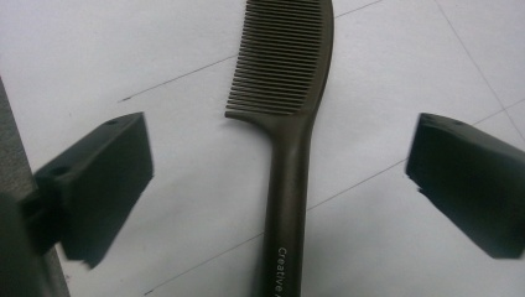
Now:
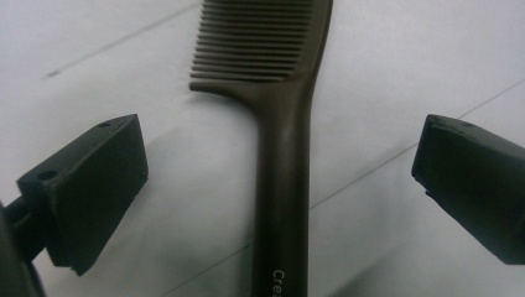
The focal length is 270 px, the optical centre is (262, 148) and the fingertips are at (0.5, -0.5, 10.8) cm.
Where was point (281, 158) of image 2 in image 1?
[288, 170]
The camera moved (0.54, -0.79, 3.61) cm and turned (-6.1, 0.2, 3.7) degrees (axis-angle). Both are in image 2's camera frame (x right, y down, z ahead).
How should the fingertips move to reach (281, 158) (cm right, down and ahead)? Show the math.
In image 1: (288, 170)
Lens distortion: small
With the camera's turn undone = (288, 170) rotated by (6.1, -0.2, -3.7) degrees = (287, 140)
Disparity in y = 140 − 158 = -18 px
Pixels from centre = 140 − 148 = -8 px
Depth = (focal length × move down − pixels from centre × move ahead) ÷ disparity = (270 × (-0.79) − (-8) × 3.61) ÷ (-18) = (-213.3 − (-28.88)) ÷ (-18) = -184.42 ÷ (-18) = 10.2 cm
Right of the camera = (x − centre x) × depth ÷ focal length = (281 − 262) × 10.2 ÷ 270 = 0.7 cm
Down from the camera = (y − centre y) × depth ÷ focal length = (158 − 148) × 10.2 ÷ 270 = 0.4 cm
Offset = (right, down, depth) − fingertips = (0.7, 0.4, 10.2) − (0.5, -0.5, 10.8) = (0.2, 0.9, -0.6) cm
Between the fingers? yes
